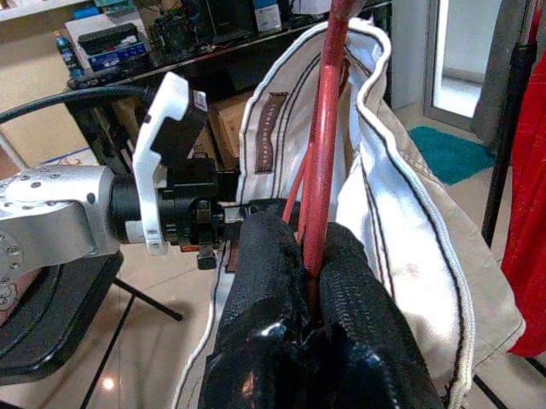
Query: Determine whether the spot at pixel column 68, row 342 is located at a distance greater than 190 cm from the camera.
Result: No.
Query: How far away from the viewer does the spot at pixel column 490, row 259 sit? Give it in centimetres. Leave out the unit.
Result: 14.3
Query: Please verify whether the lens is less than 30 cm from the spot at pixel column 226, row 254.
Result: Yes.
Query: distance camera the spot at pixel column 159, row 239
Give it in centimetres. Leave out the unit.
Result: 22.7
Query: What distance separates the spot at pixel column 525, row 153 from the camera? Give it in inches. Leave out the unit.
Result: 22.6
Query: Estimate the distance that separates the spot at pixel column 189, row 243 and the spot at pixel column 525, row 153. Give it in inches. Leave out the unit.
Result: 23.5
